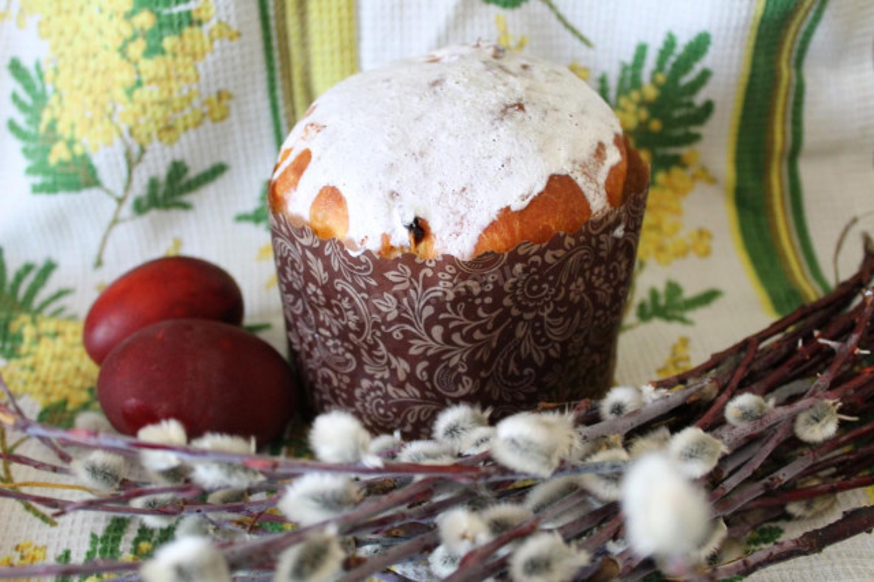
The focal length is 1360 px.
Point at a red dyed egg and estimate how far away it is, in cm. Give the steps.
Pixel: (197, 380)
Endpoints: (100, 372), (297, 388)
Size in pixels = sqrt((297 - 100)^2 + (388 - 372)^2) = 198 px
Actual size: about 6.0 cm
Distance = focal length * actual size / size in pixels = 1360 * 6.0 / 198 = 41.2 cm
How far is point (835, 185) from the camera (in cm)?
54.9
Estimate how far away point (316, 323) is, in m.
0.418
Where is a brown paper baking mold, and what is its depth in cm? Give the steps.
Pixel: (456, 323)
Endpoints: (290, 336), (623, 306)
Size in pixels = sqrt((623 - 290)^2 + (336 - 306)^2) = 334 px
Actual size: about 10.0 cm
Distance = focal length * actual size / size in pixels = 1360 * 10.0 / 334 = 40.7 cm
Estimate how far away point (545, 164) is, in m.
0.391
